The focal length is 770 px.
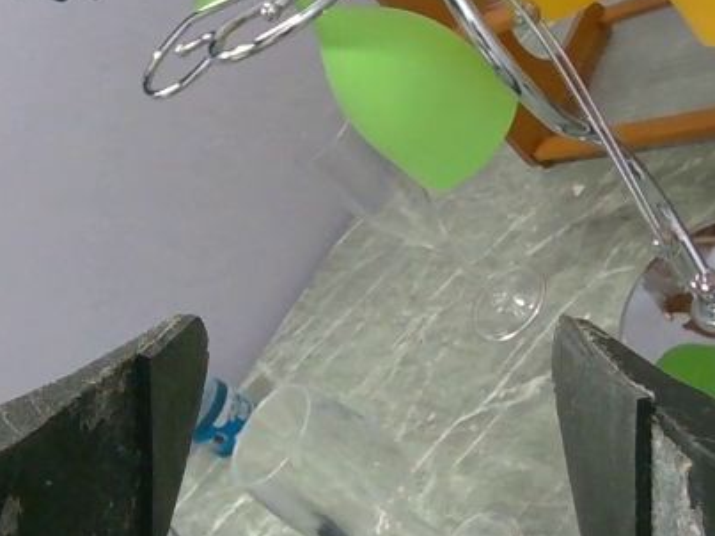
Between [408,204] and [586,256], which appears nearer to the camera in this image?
[408,204]

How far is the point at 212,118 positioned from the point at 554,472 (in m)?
0.526

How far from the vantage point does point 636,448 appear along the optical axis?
9.4cm

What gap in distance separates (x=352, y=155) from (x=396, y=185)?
4.0 centimetres

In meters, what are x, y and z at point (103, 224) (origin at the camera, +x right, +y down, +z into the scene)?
(-0.251, -0.044, 0.783)

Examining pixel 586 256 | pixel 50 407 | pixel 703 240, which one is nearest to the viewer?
pixel 50 407

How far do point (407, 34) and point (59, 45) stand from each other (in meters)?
0.473

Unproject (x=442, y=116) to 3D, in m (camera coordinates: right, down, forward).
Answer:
(0.046, -0.082, 0.409)

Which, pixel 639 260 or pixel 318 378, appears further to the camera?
pixel 318 378

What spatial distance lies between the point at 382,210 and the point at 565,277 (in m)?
0.156

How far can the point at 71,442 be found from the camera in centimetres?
9.4

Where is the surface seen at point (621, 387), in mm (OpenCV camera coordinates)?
(35, 16, 100)

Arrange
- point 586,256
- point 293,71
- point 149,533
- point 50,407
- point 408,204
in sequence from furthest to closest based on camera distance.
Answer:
point 293,71
point 586,256
point 408,204
point 149,533
point 50,407

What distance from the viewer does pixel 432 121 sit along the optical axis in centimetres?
40.9

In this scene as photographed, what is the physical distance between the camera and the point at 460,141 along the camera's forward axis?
0.418m

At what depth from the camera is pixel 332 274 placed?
2.790 feet

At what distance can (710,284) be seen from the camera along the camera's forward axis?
1.384 ft

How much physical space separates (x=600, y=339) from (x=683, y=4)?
26.2 centimetres

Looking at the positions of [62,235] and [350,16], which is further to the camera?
[62,235]

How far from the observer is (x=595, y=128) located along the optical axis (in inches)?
13.97

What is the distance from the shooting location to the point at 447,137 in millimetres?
415

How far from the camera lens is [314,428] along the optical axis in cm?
38.1

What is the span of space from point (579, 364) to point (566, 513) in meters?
0.370
